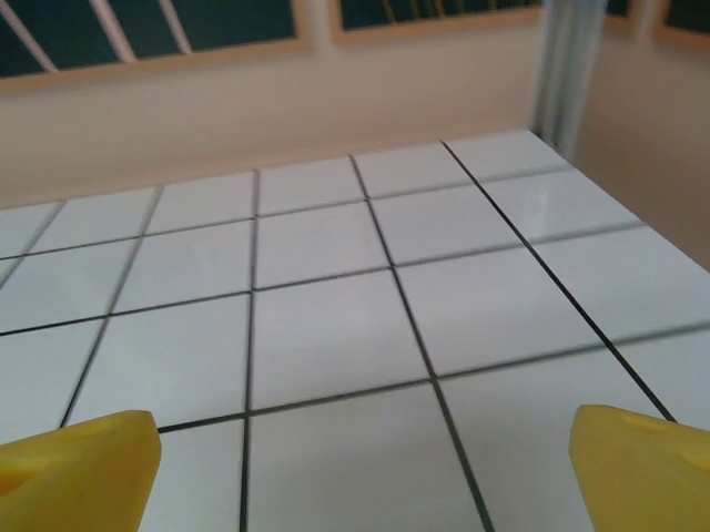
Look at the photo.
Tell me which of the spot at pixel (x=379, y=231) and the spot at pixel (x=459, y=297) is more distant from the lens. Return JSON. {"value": "spot at pixel (x=379, y=231)"}
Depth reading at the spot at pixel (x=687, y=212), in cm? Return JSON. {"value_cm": 32.7}
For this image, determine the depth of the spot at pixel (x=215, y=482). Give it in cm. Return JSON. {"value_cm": 20.0}
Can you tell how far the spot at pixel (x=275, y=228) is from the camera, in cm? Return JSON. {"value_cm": 36.5}
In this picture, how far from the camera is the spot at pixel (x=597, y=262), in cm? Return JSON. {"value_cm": 29.5}
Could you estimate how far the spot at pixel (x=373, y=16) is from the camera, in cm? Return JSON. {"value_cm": 42.5}
